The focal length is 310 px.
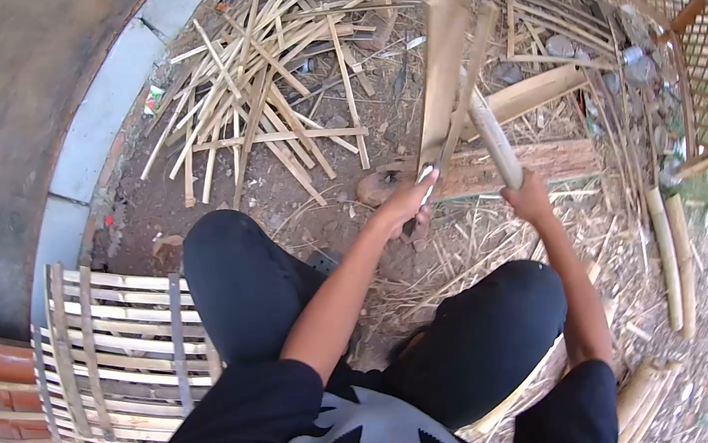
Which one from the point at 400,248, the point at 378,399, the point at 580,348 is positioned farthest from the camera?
the point at 400,248

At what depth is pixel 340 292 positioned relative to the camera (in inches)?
15.44

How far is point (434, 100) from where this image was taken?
1.346ft

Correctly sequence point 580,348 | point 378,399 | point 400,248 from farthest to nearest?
point 400,248, point 378,399, point 580,348

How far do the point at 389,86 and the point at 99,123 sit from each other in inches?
36.34

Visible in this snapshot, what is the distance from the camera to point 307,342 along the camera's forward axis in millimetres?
357

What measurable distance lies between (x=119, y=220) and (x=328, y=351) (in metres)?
0.908

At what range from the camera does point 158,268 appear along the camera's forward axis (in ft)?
2.584

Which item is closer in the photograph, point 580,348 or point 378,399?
point 580,348

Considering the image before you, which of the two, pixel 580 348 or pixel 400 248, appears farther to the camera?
pixel 400 248

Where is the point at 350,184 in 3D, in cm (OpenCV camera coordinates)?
(-1.0, -9.4, 78.6)

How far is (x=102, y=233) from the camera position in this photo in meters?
0.818

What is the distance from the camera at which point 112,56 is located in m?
0.608

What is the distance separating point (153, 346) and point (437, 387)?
718 millimetres

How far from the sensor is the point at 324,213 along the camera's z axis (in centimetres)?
78.2

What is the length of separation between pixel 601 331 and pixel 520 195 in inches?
10.90

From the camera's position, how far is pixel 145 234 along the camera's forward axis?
79.5 cm

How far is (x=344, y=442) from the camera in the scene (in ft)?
0.800

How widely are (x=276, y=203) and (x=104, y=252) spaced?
2.386 feet

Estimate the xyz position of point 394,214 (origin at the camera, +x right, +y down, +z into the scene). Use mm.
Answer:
(61, -10, 459)

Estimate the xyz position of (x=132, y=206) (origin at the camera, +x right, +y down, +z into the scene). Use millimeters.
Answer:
(-745, -45, 830)

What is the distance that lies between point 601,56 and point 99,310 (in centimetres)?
182.2
